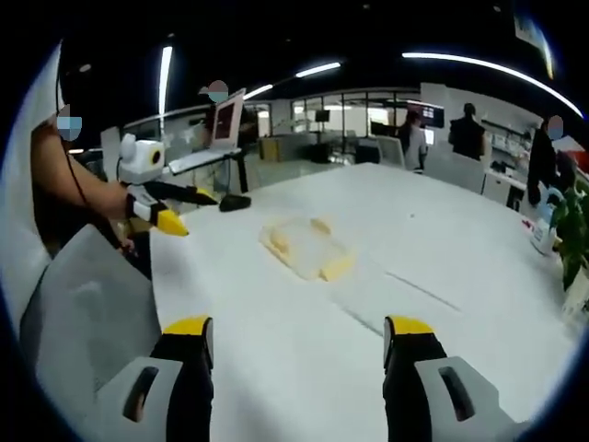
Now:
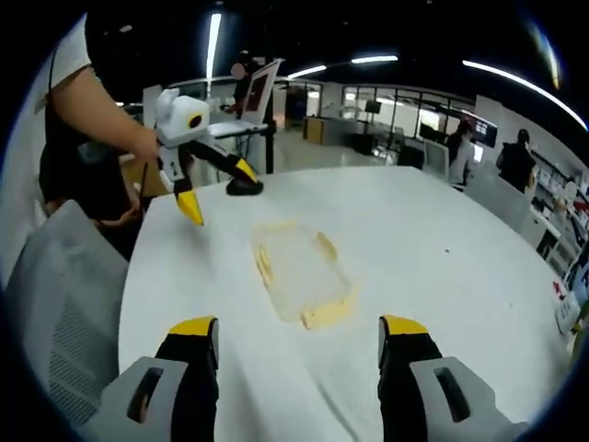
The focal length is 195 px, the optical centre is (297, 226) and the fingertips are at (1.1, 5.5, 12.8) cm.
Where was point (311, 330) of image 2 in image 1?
[329, 281]
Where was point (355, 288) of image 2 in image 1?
[353, 250]
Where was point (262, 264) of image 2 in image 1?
[277, 247]
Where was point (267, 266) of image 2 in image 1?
[282, 246]
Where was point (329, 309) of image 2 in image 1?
[339, 264]
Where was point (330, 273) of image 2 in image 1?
[330, 244]
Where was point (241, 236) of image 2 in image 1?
[247, 237]
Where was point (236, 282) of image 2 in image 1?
[258, 266]
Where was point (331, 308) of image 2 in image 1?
[340, 264]
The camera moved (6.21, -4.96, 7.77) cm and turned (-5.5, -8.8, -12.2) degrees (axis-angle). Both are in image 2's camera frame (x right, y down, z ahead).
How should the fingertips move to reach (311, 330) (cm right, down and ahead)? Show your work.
In image 1: (329, 281)
Lens distortion: too large to triangulate
Depth by eye ≈ 20.2 cm
Right of the camera ≈ 1.6 cm
Down from the camera ≈ 11.9 cm
Offset = (right, down, depth) − fingertips = (1.6, 11.9, 20.2) − (1.1, 5.5, 12.8) = (0.5, 6.4, 7.4) cm
Between the fingers? no
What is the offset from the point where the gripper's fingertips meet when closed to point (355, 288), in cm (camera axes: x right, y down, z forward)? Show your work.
In image 1: (353, 250)
Lens distortion: too large to triangulate
Depth by eye ≈ 25.5 cm
Right of the camera ≈ 8.1 cm
Down from the camera ≈ 8.7 cm
Offset = (right, down, depth) − fingertips = (8.1, 8.7, 25.5) − (1.1, 5.5, 12.8) = (7.0, 3.2, 12.7) cm
Between the fingers? no
